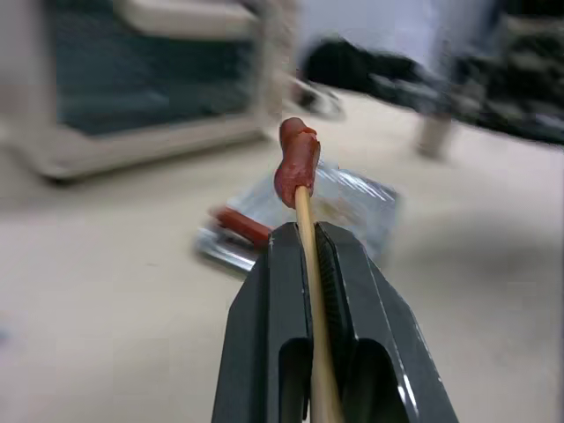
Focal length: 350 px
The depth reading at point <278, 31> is 16.5 in.
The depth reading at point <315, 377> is 2.6 in.
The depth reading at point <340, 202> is 14.7 in.
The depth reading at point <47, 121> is 11.7 in.
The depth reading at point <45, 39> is 10.6 in.
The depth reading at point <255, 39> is 15.9 in.
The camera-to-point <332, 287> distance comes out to 2.8 in.
